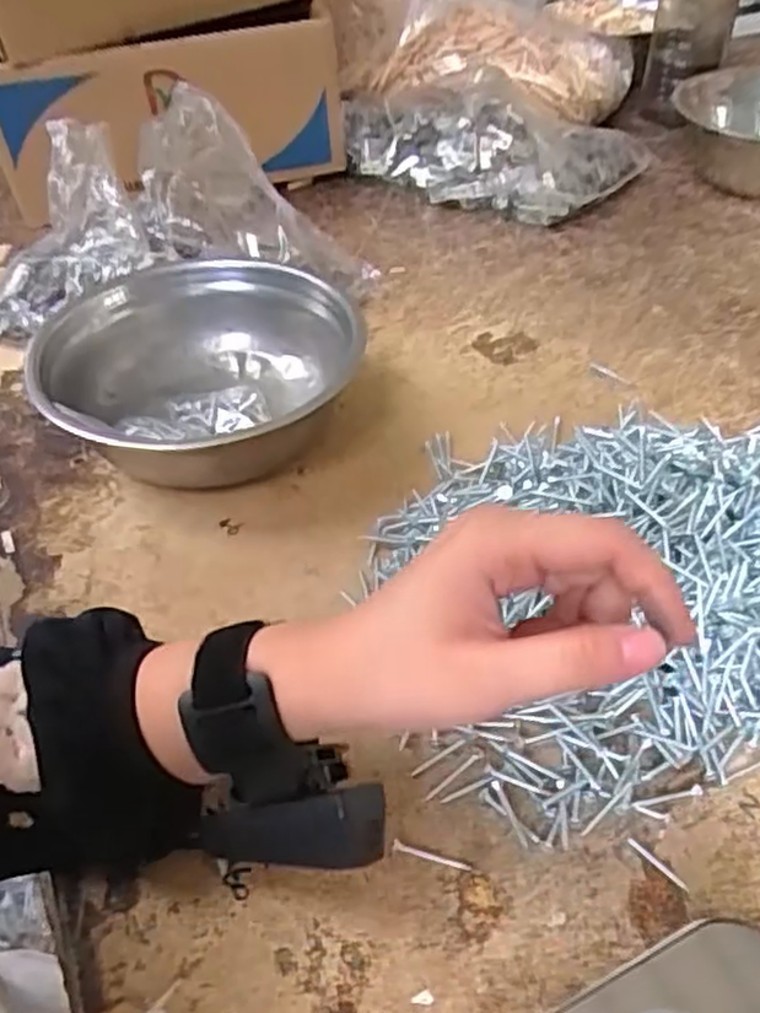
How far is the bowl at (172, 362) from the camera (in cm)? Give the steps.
Opposite edges: (24, 365), (361, 365)
Physical size ≈ 21.5 cm
Apparent size = 361 − 24 = 337 px
Focal length ≈ 810 px
Depth = focal length × physical size ÷ apparent size = 810 × 21.5 ÷ 337 = 51.7 cm
